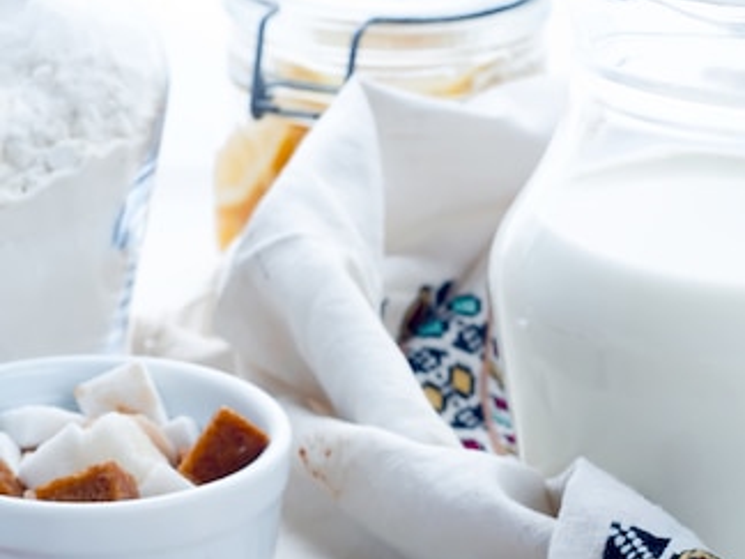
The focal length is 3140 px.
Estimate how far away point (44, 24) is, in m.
0.915
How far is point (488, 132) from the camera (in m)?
1.010
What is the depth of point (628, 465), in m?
0.857
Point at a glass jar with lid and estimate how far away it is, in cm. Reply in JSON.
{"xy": [366, 28], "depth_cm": 104.5}
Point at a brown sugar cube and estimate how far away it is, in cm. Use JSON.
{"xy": [93, 486], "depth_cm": 80.7}
